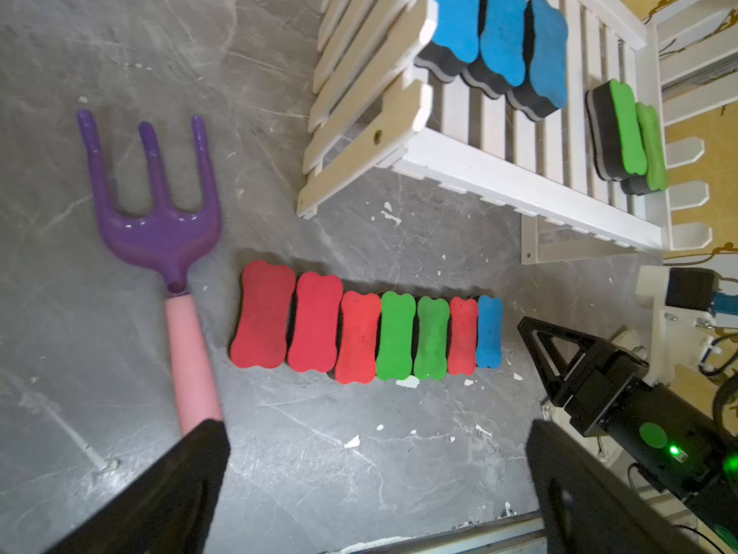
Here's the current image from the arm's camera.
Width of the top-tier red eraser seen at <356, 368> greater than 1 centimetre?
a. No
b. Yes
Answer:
b. Yes
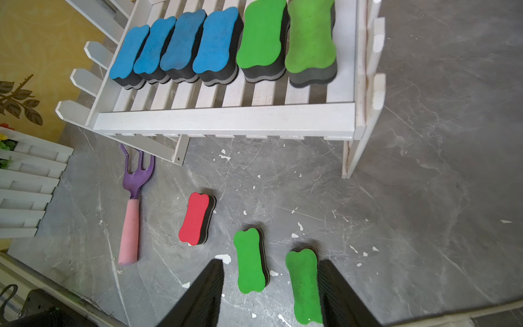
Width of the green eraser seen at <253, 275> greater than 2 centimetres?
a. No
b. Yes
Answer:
b. Yes
